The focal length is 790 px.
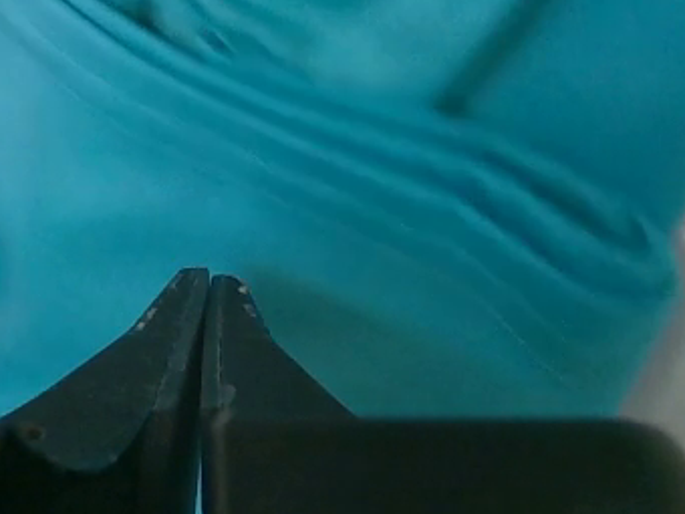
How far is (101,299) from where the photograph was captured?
21.5 cm

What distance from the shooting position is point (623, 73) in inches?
5.14

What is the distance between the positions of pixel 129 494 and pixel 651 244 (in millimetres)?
99

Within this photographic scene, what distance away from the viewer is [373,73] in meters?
0.15

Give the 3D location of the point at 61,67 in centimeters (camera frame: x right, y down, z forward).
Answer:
(-7.4, -5.0, 19.8)

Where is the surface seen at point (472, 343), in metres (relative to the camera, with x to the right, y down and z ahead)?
(0.024, 0.016, 0.158)

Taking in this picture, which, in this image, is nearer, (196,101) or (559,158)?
(559,158)

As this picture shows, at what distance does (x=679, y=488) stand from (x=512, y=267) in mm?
111

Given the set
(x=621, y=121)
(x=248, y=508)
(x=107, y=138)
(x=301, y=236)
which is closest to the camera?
(x=248, y=508)

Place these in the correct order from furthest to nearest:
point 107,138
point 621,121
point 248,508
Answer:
point 107,138 > point 621,121 > point 248,508

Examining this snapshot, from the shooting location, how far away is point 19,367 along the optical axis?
25.0cm

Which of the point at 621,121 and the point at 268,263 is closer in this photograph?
the point at 621,121

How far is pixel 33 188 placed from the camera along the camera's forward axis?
218 millimetres

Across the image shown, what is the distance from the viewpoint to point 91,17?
0.19 metres

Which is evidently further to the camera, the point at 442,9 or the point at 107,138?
the point at 107,138

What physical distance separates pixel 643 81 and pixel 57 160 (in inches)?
5.88

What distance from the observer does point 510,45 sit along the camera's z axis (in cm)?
13.9

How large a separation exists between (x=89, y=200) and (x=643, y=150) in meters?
0.14

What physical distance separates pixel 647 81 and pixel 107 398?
9.5cm

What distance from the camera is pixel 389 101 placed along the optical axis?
0.501 ft

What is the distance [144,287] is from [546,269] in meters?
0.11

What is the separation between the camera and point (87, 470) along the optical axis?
0.05 m

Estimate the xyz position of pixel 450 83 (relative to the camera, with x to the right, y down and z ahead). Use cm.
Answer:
(1.9, -3.2, 14.5)
